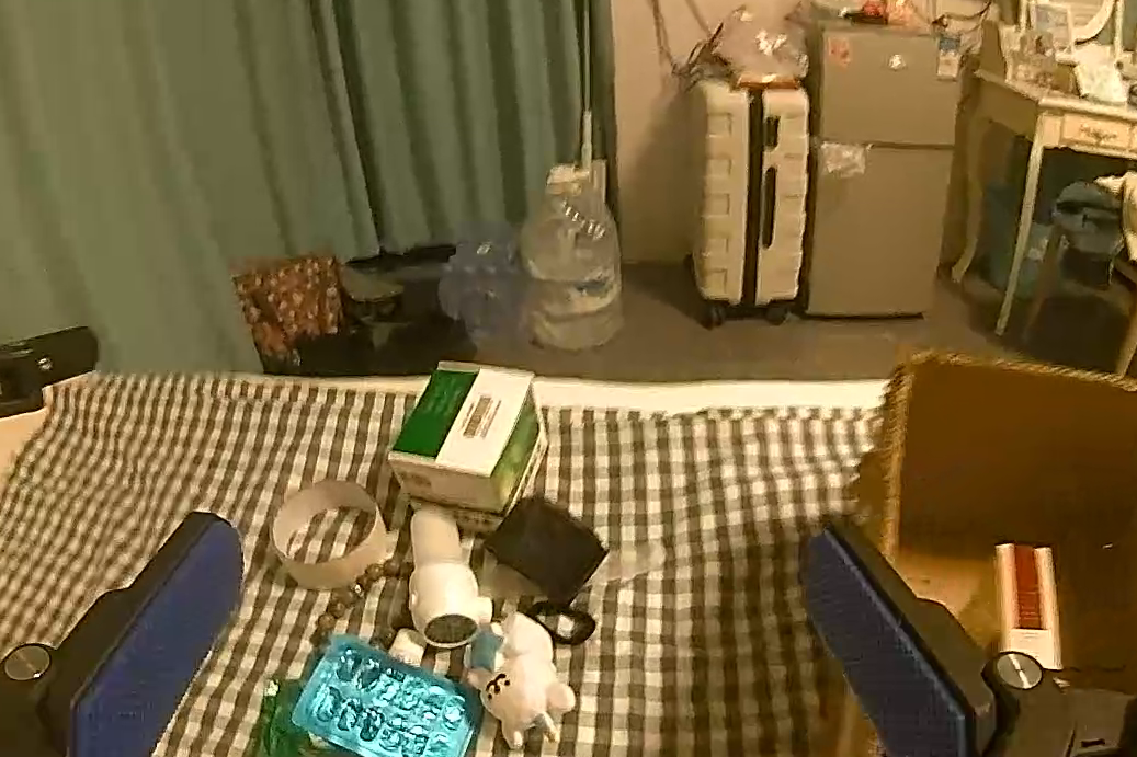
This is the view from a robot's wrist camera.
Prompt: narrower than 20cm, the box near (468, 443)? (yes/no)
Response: Yes

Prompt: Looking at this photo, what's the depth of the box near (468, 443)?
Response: Looks like 43.8cm.

